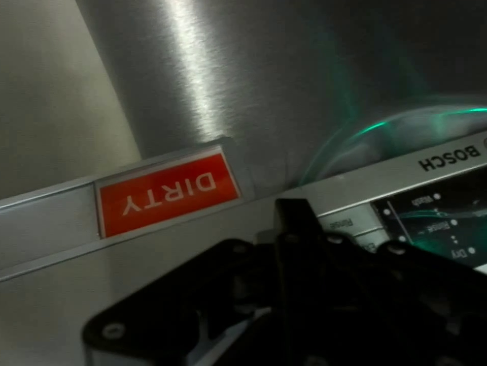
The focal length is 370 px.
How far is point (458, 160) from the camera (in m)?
0.200
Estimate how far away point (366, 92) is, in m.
0.254
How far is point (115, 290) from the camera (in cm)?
17.6
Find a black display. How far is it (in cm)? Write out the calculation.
Location: (479, 223)
Endpoints: (459, 176), (486, 263)
Apparent size = √((486 − 459)² + (263 − 176)²) = 91 px
True size ≈ 4.5 cm
Distance = focal length × true size ÷ apparent size = 370 × 4.5 ÷ 91 = 18.3 cm
